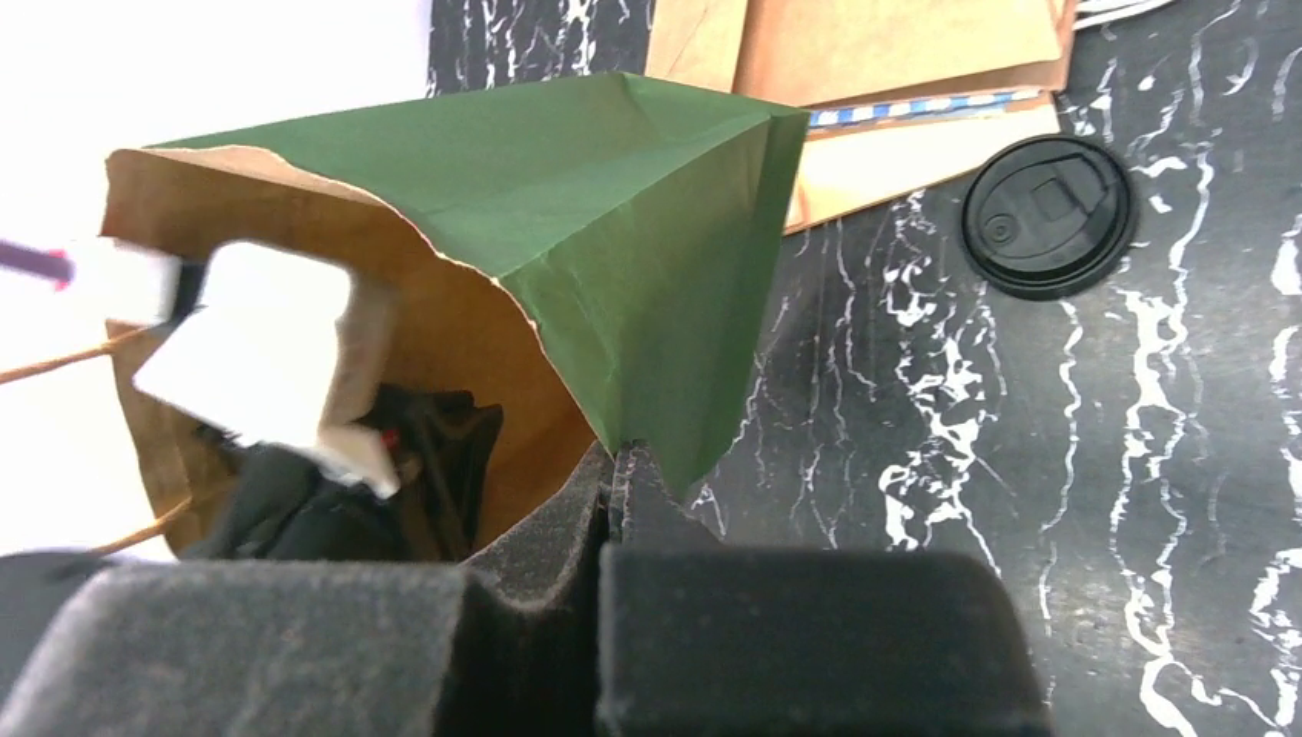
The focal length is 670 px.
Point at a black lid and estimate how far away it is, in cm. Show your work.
Location: (1050, 211)
Edge pixels: (1049, 135), (1049, 298)
Span in the image = 298 - 135 = 163 px
Physical span ~ 8.8 cm
Depth = focal length * physical span / span in the image = 670 * 8.8 / 163 = 36.2 cm
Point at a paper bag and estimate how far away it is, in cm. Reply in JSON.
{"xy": [839, 52], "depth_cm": 42.6}
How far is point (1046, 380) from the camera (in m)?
0.388
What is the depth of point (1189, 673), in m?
0.344
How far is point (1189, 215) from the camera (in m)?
0.349
